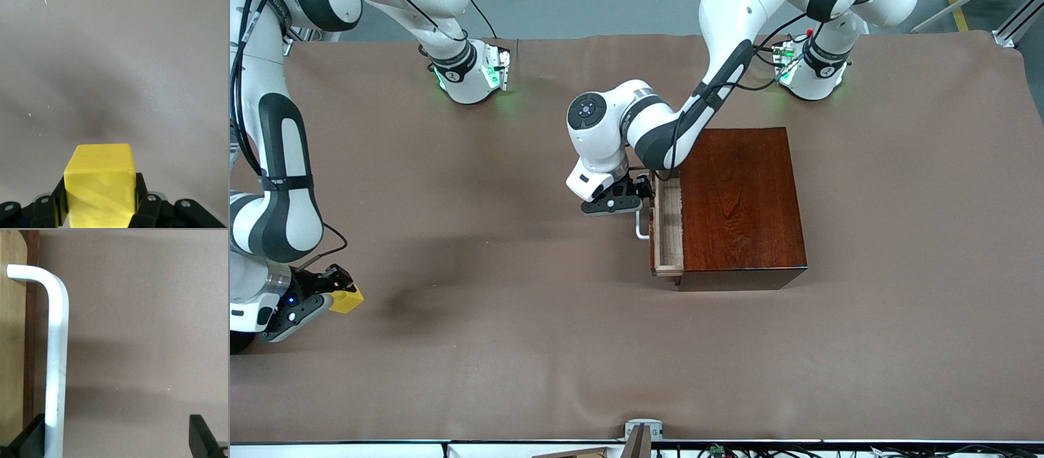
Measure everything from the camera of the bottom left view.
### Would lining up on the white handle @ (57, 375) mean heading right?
no

